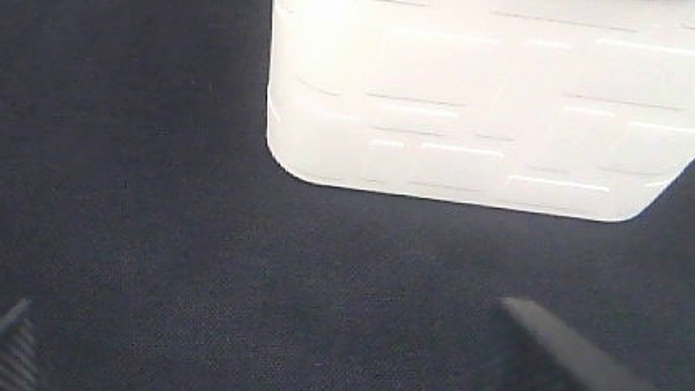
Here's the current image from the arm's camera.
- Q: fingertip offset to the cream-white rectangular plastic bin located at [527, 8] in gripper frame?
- 10.9 cm right; 0.9 cm up; 21.2 cm forward
